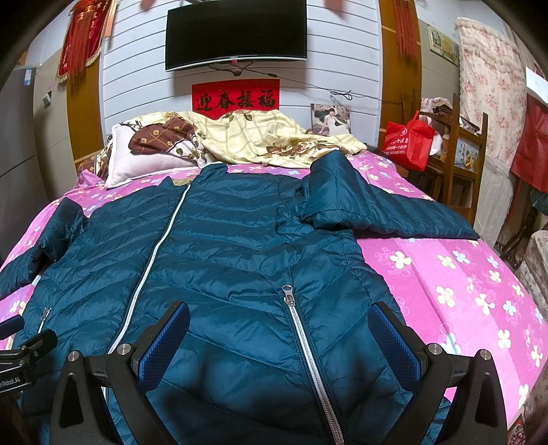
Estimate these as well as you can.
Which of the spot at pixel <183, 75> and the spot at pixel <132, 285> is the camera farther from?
the spot at pixel <183, 75>
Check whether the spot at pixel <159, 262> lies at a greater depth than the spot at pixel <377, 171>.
no
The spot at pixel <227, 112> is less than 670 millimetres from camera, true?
no
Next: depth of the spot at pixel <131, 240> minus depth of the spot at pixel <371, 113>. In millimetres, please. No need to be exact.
roughly -748 millimetres
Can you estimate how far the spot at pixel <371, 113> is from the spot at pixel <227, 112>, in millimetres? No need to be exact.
roughly 870 millimetres
